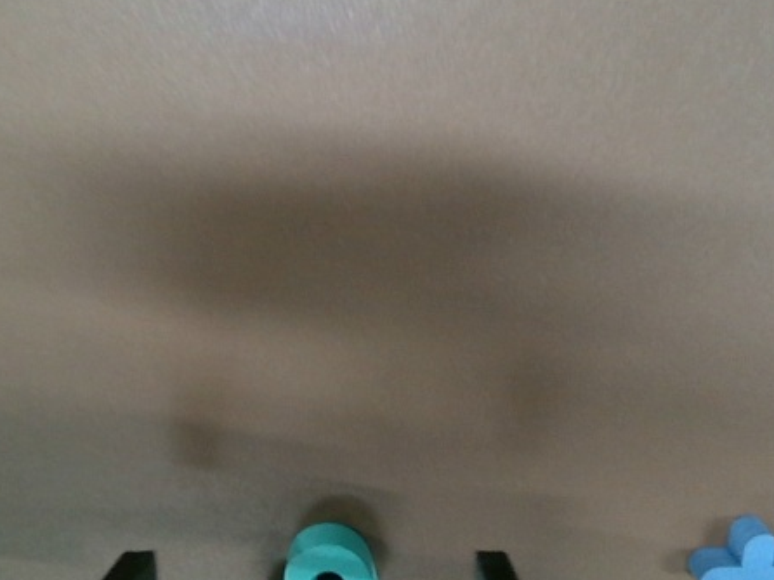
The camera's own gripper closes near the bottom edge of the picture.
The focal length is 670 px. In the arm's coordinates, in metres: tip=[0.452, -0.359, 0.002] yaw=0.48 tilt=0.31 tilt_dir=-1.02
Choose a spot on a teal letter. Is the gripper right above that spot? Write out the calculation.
Teal letter: pixel (320, 579)
Where the gripper would land: (315, 575)
Error right in the image ≈ 0.001 m
Error up in the image ≈ -0.007 m
Image right, in the arm's axes = (cos(yaw), sin(yaw)) = (cos(0.48), sin(0.48)) = (0.887, 0.462)
Image up, in the arm's axes = (-sin(yaw), cos(yaw)) = (-0.462, 0.887)
Move = error right * image right + error up * image up = 0.001 * (0.887, 0.462) + (-0.007) * (-0.462, 0.887) = (0.004, -0.006) m
New position = tip + move = (0.452, -0.359) + (0.004, -0.006) = (0.456, -0.365) m
Distance to move = sqrt(0.004^2 + (-0.006)^2) = 0.007 m
Lined up (within 0.02 m)? 0.007 < 0.02, so yes
